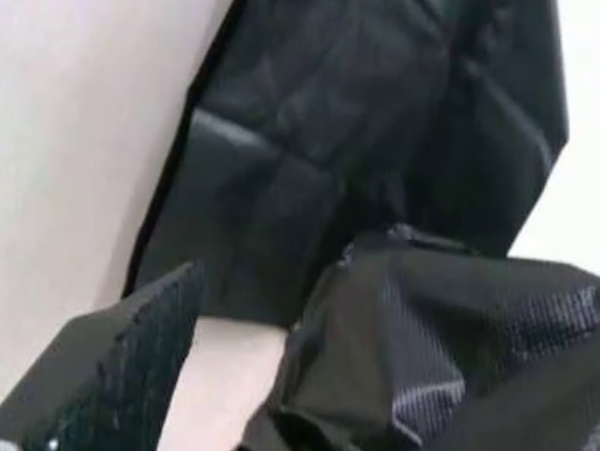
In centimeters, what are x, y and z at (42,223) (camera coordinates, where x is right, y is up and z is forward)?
(-17.7, 0.0, 37.9)

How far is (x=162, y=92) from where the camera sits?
380 millimetres

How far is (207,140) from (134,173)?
0.085m

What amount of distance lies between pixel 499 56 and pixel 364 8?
0.398 ft

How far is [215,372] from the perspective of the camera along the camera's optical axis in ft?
1.528

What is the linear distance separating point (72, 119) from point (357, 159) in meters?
0.209

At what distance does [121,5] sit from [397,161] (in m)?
0.220

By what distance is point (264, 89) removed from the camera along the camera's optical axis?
1.147 ft

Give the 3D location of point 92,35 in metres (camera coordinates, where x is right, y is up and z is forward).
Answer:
(-0.130, 0.090, 0.354)

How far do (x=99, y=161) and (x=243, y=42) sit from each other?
0.133m

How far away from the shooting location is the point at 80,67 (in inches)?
14.06

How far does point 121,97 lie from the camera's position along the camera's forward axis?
37.2cm

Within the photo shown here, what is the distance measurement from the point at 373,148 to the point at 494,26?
0.122m

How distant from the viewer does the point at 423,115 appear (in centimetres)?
42.5

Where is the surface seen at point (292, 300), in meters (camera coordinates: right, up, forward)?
(-0.005, -0.050, 0.447)

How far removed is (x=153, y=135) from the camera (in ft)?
1.269

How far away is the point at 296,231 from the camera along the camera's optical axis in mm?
422

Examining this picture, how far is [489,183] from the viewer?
0.423 metres
